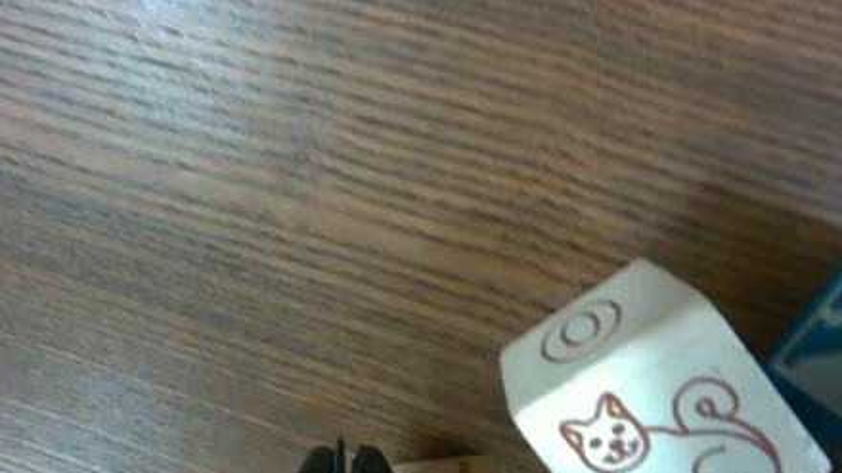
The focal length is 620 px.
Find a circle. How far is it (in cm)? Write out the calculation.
Pixel: (584, 328)
Opposite edges: (542, 350), (620, 313)
Span in pixels = sqrt((620 - 542)^2 + (350 - 313)^2) = 86 px
True span: about 1.3 cm
Depth = focal length * true span / span in pixels = 620 * 1.3 / 86 = 9.4 cm
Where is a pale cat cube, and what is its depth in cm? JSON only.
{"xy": [672, 443], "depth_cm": 8.2}
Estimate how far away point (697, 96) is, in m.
0.102
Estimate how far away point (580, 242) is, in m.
0.109
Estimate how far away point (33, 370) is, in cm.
13.3
